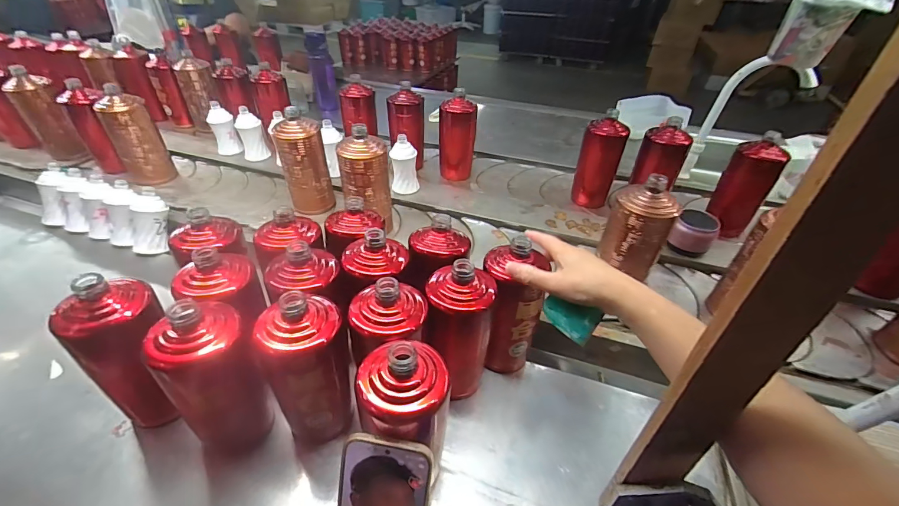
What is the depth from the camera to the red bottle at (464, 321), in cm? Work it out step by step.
Edge pixels: (460, 258), (460, 399)
Actual size across the view ≈ 17.8 cm
Size in pixels = 399 - 258 = 141 px
Focal length ≈ 380 px
Distance = focal length · actual size / size in pixels = 380 · 17.8 / 141 = 48.0 cm
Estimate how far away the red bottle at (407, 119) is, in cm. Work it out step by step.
Edge pixels: (416, 92), (416, 169)
Actual size across the view ≈ 18.6 cm
Size in pixels = 169 - 92 = 77 px
Distance = focal length · actual size / size in pixels = 380 · 18.6 / 77 = 91.8 cm
